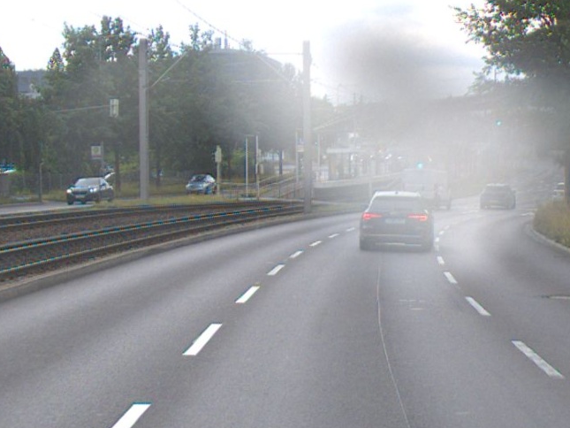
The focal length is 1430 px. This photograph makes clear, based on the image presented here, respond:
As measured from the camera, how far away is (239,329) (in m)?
15.5

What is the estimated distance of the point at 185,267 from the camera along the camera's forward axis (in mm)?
26003

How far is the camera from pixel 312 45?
217 ft

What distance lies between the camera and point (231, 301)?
63.3ft

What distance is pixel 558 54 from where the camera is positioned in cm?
4991

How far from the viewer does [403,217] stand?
33803 mm

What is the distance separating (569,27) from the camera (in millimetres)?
44621

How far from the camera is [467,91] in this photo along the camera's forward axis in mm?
48504
